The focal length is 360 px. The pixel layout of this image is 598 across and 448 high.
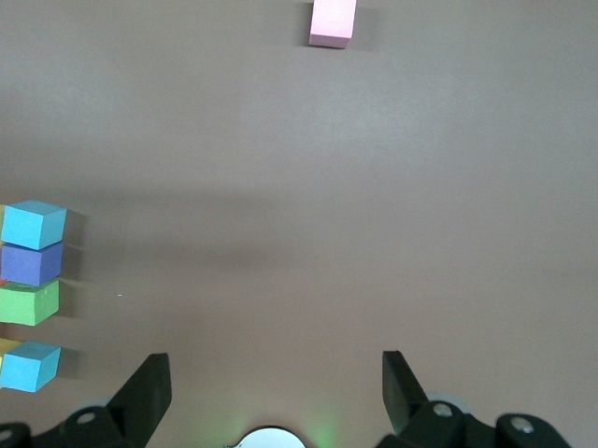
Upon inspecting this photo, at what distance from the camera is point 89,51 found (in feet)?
1.860

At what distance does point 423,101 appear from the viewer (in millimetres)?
585

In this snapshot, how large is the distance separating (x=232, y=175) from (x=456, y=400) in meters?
0.610

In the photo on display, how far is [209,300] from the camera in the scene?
658 mm

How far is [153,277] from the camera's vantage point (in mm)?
649

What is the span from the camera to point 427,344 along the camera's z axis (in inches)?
26.76

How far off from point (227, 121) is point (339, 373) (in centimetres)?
50.5

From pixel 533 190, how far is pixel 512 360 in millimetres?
328

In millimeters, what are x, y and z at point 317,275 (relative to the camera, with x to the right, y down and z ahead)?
(28, 90, 649)

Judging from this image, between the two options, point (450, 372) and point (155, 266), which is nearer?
point (155, 266)

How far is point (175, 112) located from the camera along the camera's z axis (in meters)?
0.588

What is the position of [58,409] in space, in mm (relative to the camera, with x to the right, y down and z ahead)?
(-479, 363, 707)

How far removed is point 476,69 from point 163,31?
1.643 ft

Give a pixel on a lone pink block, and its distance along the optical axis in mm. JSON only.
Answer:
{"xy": [332, 22], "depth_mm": 505}

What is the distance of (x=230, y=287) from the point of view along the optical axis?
0.653 meters

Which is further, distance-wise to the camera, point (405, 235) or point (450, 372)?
point (450, 372)

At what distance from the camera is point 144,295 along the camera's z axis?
656 millimetres

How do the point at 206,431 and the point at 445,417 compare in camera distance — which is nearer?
the point at 445,417
